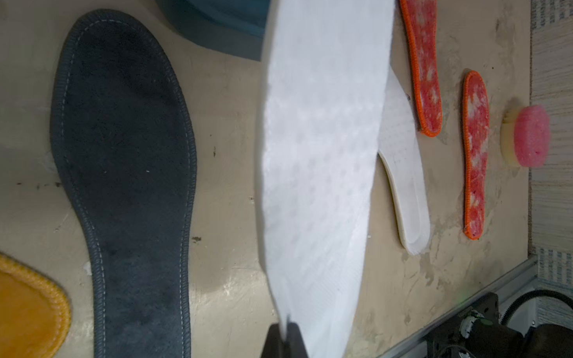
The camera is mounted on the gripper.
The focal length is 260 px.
Checking: how far is the point at (31, 75) from my camera right now, in inches? No need to be exact. Format: JSON

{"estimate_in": 6}

Measure the point at (559, 140) to the point at (502, 140), straight line. I need it in inches. No need to be exact. Format: JSON

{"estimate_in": 7}

What's the spatial distance between the point at (530, 241) and the point at (571, 35), in inches? No need to be exact. Format: JSON

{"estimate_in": 15}

